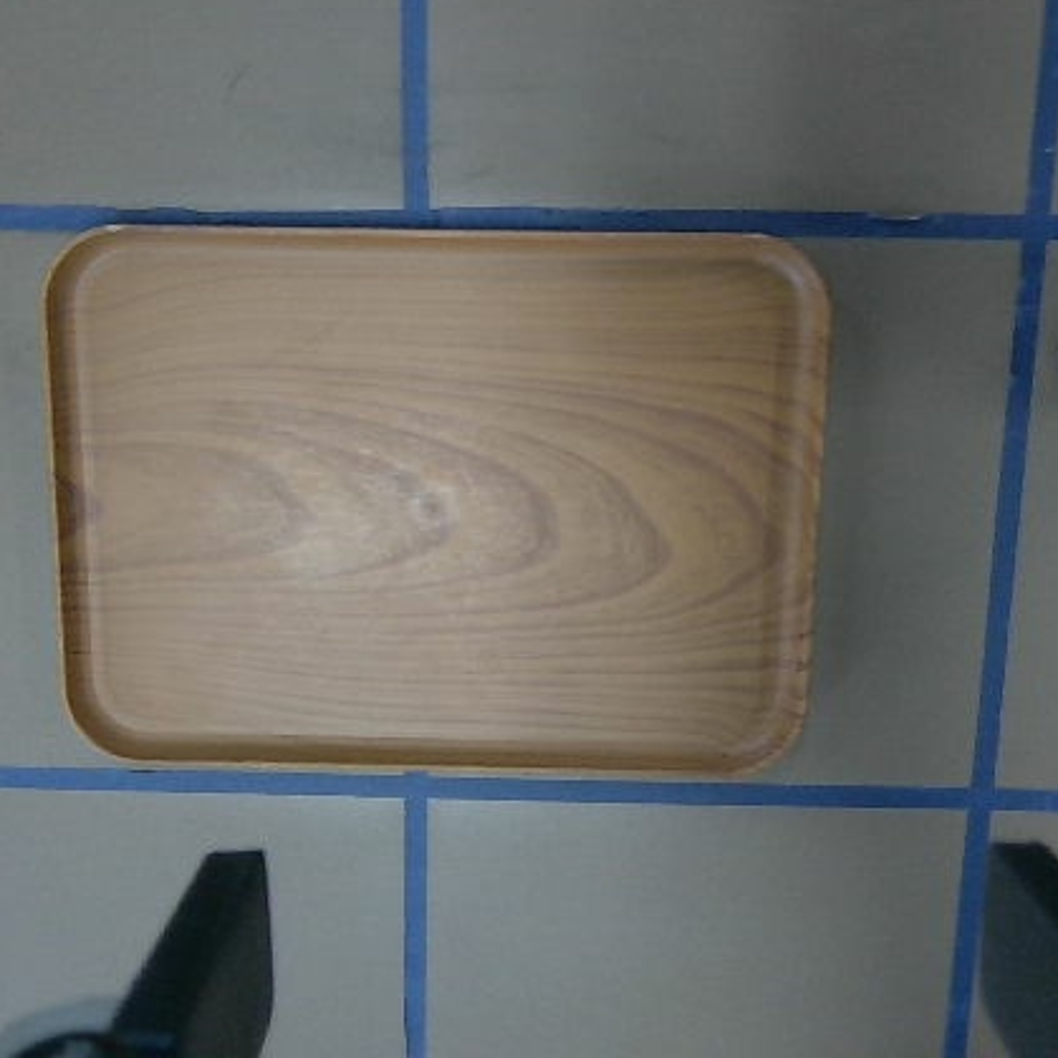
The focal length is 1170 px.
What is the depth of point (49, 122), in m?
0.458
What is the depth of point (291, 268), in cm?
46.4
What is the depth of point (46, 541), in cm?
48.8
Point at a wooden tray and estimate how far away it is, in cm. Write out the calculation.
Pixel: (415, 501)
Edges: (56, 495), (814, 505)
Size in pixels = sqrt((814 - 56)^2 + (505 - 495)^2) = 758 px
True size: about 31.0 cm
Depth = focal length * true size / size in pixels = 1170 * 31.0 / 758 = 47.8 cm
